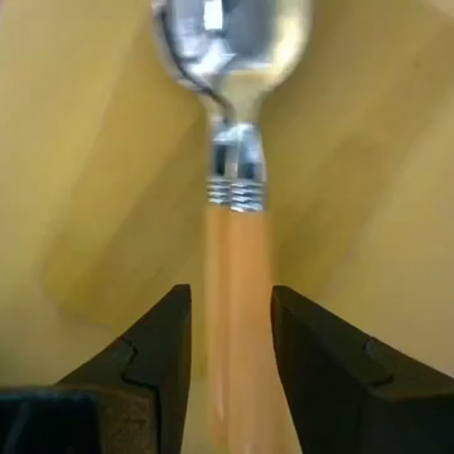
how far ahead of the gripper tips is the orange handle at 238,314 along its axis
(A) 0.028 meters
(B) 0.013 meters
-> B
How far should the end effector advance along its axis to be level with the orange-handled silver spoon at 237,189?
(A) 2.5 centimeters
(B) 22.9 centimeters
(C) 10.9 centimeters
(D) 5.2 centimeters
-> A
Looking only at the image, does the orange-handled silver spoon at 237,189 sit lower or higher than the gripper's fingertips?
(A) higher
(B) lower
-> A
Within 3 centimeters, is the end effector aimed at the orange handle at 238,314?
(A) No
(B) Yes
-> B
